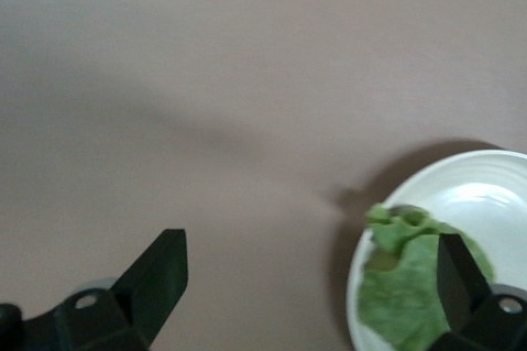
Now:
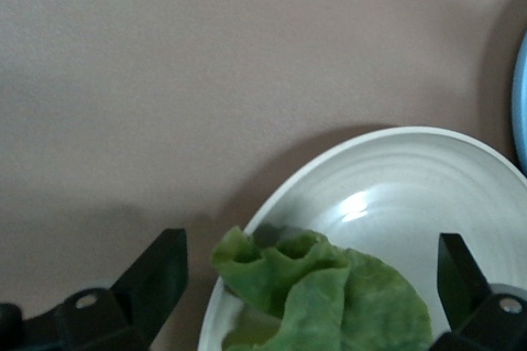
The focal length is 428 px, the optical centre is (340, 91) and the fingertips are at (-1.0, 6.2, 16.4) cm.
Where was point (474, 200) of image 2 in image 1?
out of view
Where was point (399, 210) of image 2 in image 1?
[484, 201]
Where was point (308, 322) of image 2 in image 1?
[415, 263]
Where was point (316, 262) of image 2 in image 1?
[424, 229]
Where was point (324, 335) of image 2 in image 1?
[424, 272]
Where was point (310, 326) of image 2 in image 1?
[417, 266]
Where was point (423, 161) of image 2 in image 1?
[503, 170]
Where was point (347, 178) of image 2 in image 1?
[448, 177]
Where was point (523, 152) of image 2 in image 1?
out of view
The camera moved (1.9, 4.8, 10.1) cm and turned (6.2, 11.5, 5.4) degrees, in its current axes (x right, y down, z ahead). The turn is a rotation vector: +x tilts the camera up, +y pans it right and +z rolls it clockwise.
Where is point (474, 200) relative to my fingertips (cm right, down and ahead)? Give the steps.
Same point in image 1: out of view, so can't triangulate
Depth ≈ 23.0 cm
Right of the camera = (x − centre x) × depth / focal length = (474 − 340) × 23.0 / 428 = 7.2 cm
Down from the camera = (y − centre y) × depth / focal length = (200 − 91) × 23.0 / 428 = 5.9 cm
Offset = (right, down, depth) − fingertips = (7.2, 5.9, 23.0) − (-1.0, 6.2, 16.4) = (8.2, -0.3, 6.6) cm
Would closing now pinch that exact spot? no
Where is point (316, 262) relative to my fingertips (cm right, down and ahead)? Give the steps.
Same point in image 1: (424, 229)
Lens distortion: small
Without the rotation = (424, 229) rotated by (-6.2, -11.5, -5.4) degrees = (354, 274)
Parallax in x = 354 − 316 = 38 px
Pixels from centre = 354 − 340 = 14 px
Depth = (focal length × move right − pixels from centre × move ahead) / parallax = (428 × 1.9 − 14 × 10.1) / 38 = (813.2 − 141.4) / 38 = 671.8 / 38 = 17.7 cm
Right of the camera = (x − centre x) × depth / focal length = (316 − 340) × 17.7 / 428 = -1.0 cm
Down from the camera = (y − centre y) × depth / focal length = (262 − 91) × 17.7 / 428 = 7.1 cm
Offset = (right, down, depth) − fingertips = (-1.0, 7.1, 17.7) − (-1.0, 6.2, 16.4) = (0.0, 0.9, 1.3) cm
Would closing now pinch that exact spot? maybe
